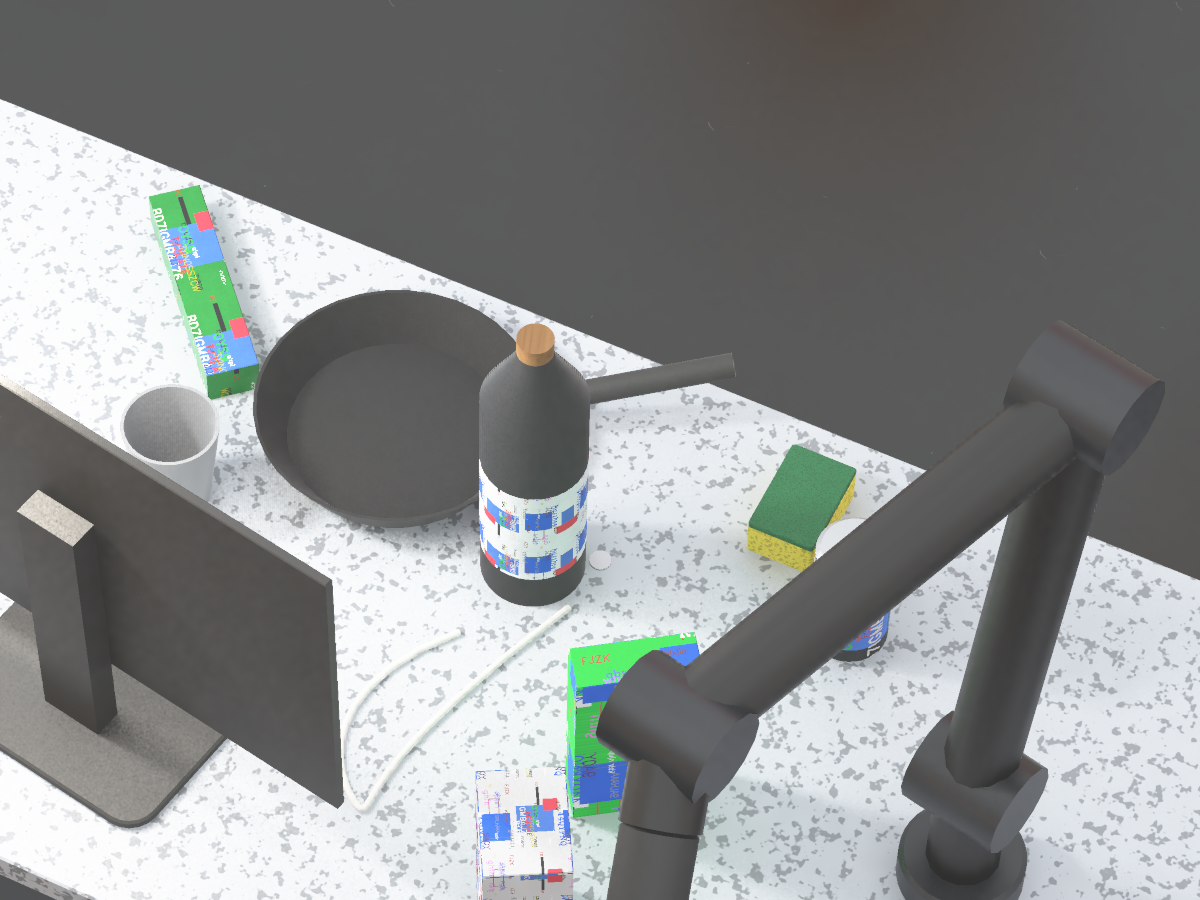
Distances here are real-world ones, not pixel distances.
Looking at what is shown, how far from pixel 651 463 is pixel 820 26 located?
1.20 meters

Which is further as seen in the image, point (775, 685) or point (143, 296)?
point (143, 296)

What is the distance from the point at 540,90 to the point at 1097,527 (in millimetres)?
791

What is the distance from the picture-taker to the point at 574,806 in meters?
3.67

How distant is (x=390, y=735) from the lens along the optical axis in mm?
3731

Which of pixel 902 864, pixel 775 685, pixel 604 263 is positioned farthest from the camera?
pixel 604 263

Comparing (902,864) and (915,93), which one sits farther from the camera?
(915,93)

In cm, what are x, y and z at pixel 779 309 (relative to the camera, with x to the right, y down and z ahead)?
(18.5, -14.5, 475.4)

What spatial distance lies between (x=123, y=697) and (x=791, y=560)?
1.846 ft

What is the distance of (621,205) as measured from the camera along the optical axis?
4.83 m

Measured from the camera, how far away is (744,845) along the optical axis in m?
3.68

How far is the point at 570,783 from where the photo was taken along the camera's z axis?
144.55 inches

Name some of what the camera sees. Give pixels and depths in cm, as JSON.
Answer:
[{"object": "bottle", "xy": [533, 472], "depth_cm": 364.9}, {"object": "pan", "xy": [402, 403], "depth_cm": 391.8}]

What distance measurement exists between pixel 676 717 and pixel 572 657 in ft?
1.26

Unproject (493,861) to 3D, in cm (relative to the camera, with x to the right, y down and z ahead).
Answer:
(-8.0, 30.9, 345.8)

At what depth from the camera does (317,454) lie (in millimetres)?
3886

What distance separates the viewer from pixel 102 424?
3905 mm

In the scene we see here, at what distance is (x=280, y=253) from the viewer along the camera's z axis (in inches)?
158.05
